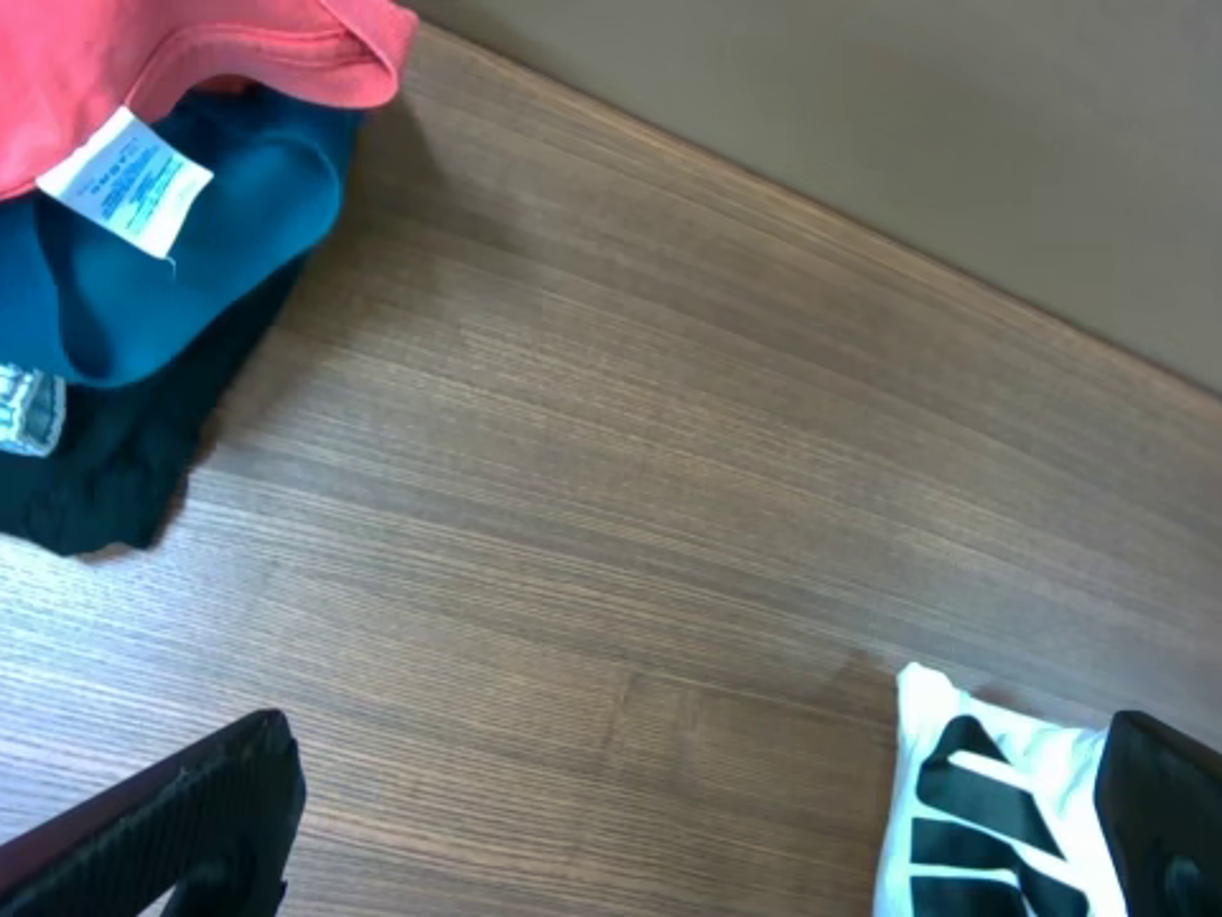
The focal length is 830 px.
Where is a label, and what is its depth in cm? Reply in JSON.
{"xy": [131, 182], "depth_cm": 25.7}
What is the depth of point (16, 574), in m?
0.320
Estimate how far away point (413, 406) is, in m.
0.385
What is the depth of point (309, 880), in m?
0.331
